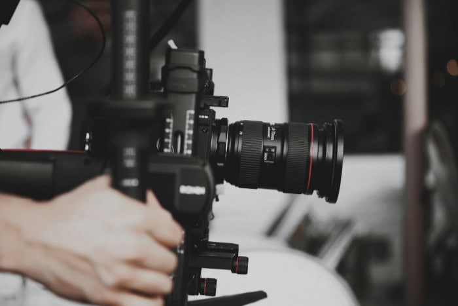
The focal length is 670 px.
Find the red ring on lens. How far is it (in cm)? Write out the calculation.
Pixel: (311, 158)
Endpoints: (308, 191), (313, 124)
Size in the image = sqrt((313 - 308)^2 + (191 - 124)^2) = 67 px
True size: about 7.4 cm
Distance from the camera = focal length * true size / size in the image = 670 * 7.4 / 67 = 74.0 cm
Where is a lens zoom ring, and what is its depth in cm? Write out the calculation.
Pixel: (297, 158)
Endpoints: (294, 192), (299, 123)
Size in the image = sqrt((299 - 294)^2 + (192 - 123)^2) = 69 px
True size: about 7.6 cm
Distance from the camera = focal length * true size / size in the image = 670 * 7.6 / 69 = 73.8 cm
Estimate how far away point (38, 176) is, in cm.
58.7
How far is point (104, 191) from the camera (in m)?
0.52
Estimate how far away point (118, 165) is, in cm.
51.7
